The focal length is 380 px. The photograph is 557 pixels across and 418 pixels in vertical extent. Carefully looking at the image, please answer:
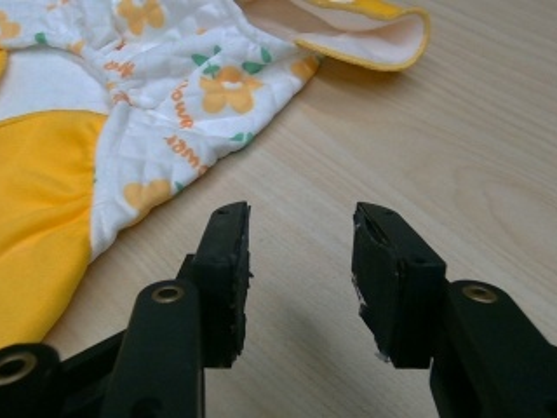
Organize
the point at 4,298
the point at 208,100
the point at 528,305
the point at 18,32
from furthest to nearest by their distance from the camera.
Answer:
the point at 18,32, the point at 208,100, the point at 528,305, the point at 4,298

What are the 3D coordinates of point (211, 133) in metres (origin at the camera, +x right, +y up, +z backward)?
(-0.029, 0.033, -0.163)

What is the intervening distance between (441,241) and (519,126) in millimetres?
81

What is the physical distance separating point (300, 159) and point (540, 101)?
129 millimetres

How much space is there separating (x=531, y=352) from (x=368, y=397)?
7.7 cm

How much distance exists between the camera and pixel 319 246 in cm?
14.7

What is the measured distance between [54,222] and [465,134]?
0.179 m

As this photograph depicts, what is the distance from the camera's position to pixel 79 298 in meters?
0.132

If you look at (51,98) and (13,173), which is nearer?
(13,173)

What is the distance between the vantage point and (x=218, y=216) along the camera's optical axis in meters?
0.092

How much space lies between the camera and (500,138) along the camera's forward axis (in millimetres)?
179

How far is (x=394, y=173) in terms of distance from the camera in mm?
166

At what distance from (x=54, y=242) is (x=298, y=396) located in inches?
3.79

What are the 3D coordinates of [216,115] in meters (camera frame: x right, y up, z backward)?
(-0.027, 0.041, -0.167)

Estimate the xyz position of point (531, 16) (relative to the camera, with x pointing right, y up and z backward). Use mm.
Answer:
(152, 115, -229)

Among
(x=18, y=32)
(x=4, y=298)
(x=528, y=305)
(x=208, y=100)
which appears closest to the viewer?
(x=4, y=298)

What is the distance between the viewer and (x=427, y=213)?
0.156 m

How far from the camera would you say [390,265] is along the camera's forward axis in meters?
0.075

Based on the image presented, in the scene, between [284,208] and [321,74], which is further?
[321,74]

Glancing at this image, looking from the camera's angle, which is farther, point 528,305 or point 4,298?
point 528,305

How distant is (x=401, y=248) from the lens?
7.7 centimetres

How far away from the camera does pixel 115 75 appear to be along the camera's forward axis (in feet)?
0.563

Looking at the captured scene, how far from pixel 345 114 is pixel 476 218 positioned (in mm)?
74
